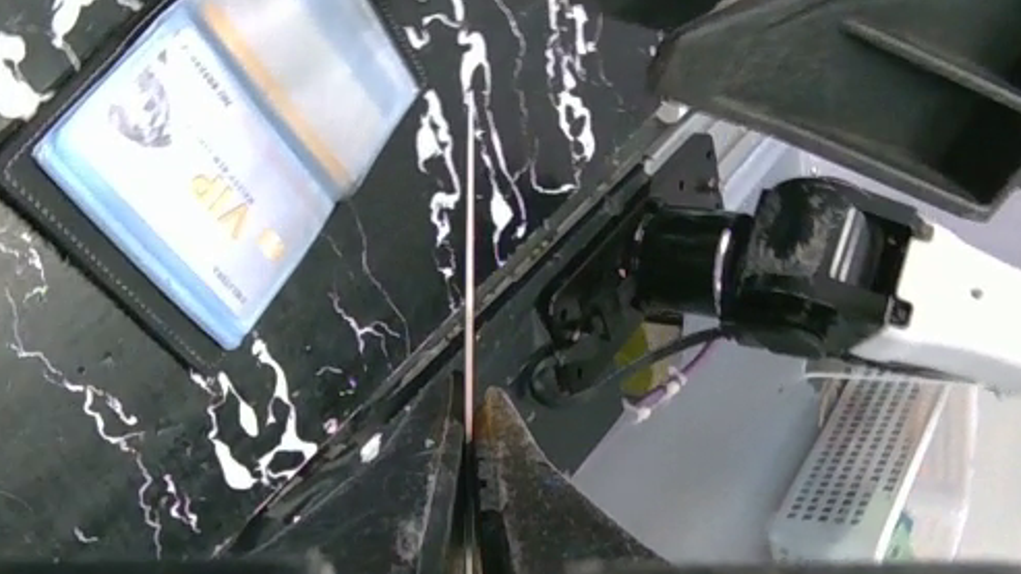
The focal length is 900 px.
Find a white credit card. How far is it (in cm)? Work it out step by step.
Position in the image: (168, 158)
Edges: (103, 79), (292, 268)
Size in the image = √((292 − 103)² + (268 − 79)²) = 267 px
Physical size ≈ 9.2 cm
Depth = focal length × physical size / size in the image = 900 × 9.2 / 267 = 31.0 cm
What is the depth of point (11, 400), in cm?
26.6
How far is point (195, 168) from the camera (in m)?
0.292
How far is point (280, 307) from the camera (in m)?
0.340
